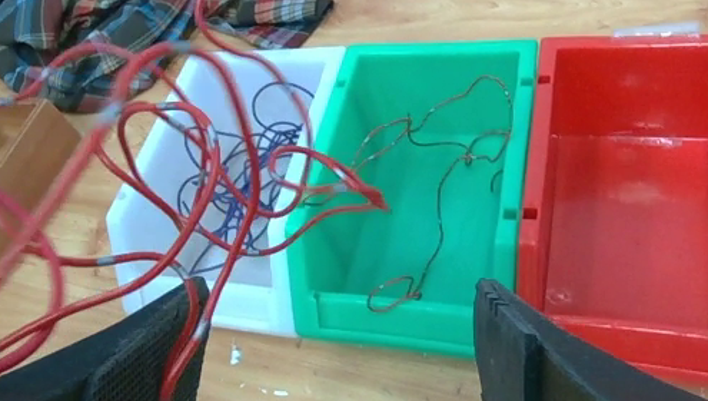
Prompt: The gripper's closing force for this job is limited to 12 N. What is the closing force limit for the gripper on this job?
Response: The closing force limit is 12 N.

Prompt: Kindly provide the distance between the green bin near (419, 312) and the red bin near (654, 334). [inches] Round it.
Response: 4

Prompt: which one is more distant the point at (675, 252) or the red bin near (654, 334)
Response: point at (675, 252)

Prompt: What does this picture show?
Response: A gripper's view of red cables looping in front of a row of colored plastic bins, with some plaid fabric nearby on a wood-look surface.

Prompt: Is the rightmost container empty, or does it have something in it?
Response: It looks empty.

Prompt: Check which of the point at (219, 371) and the green bin near (419, 312) is farther from the camera.
Response: point at (219, 371)

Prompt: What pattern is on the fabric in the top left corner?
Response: Plaid, or checks

